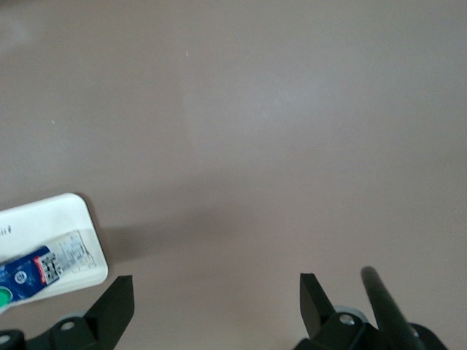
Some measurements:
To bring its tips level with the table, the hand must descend 465 mm.
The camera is 618 mm above the table.
